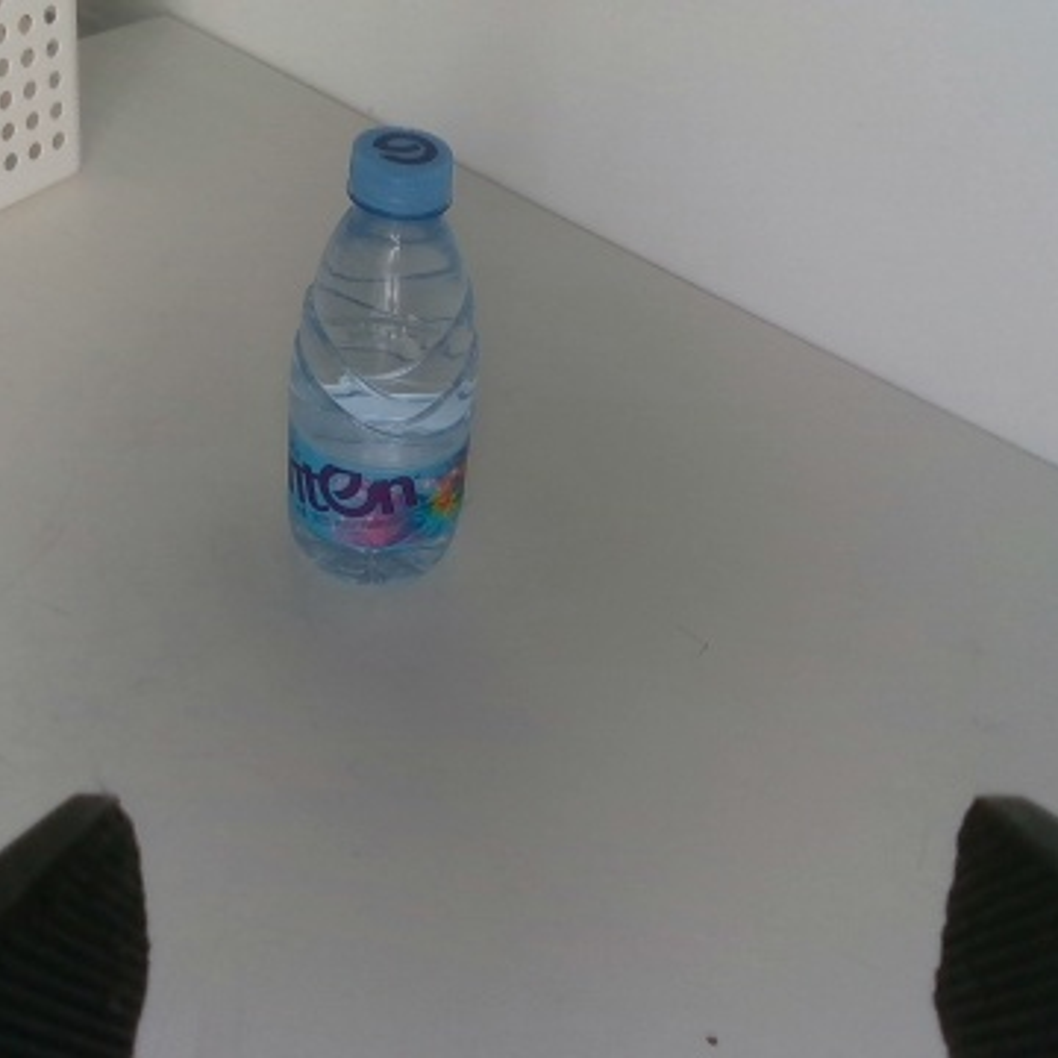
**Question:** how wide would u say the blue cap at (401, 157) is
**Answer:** 3.1cm.

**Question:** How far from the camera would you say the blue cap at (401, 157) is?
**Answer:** 41.1cm.

